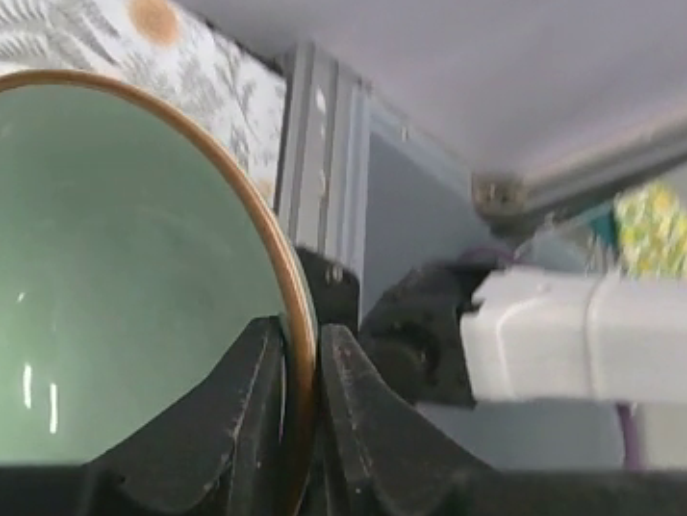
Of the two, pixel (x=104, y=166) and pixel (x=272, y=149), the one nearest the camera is pixel (x=104, y=166).
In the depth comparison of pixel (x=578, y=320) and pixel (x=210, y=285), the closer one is pixel (x=210, y=285).
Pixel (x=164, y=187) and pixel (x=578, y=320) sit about 0.268 meters from each other.
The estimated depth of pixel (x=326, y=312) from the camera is 0.543 meters.
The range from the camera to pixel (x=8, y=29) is 0.421 meters.
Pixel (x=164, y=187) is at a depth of 0.163 meters.
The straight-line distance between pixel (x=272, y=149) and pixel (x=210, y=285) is 0.401 meters.
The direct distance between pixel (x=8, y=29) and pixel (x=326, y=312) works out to 0.276 meters.
